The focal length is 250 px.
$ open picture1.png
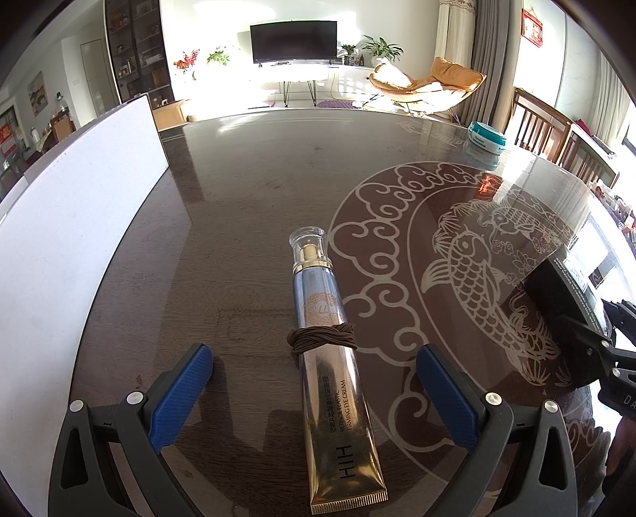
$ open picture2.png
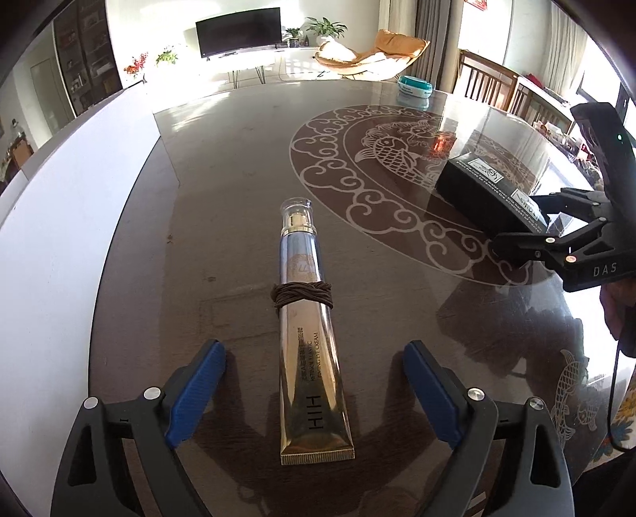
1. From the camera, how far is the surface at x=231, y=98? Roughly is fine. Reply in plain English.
The surface at x=231, y=98 is at a depth of 0.35 m.
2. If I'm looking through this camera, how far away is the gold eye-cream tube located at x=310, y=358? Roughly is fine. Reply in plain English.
The camera sees the gold eye-cream tube located at x=310, y=358 at a depth of 0.10 m.
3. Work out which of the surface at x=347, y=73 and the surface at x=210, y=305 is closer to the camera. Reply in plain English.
The surface at x=347, y=73 and the surface at x=210, y=305 differ in depth, and the closer of them is the surface at x=210, y=305.
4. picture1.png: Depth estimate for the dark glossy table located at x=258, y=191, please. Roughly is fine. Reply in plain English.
The z-distance from the camera to the dark glossy table located at x=258, y=191 is 0.20 m.
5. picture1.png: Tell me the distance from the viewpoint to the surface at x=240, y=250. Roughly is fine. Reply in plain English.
The surface at x=240, y=250 sits 0.16 m from the camera.
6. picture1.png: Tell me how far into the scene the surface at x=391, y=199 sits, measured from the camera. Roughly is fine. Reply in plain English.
The surface at x=391, y=199 lies at roughly 0.19 m from the camera.
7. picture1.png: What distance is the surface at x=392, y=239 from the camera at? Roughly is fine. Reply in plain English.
The z-distance from the camera to the surface at x=392, y=239 is 0.16 m.
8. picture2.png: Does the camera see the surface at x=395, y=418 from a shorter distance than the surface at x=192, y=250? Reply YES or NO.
YES
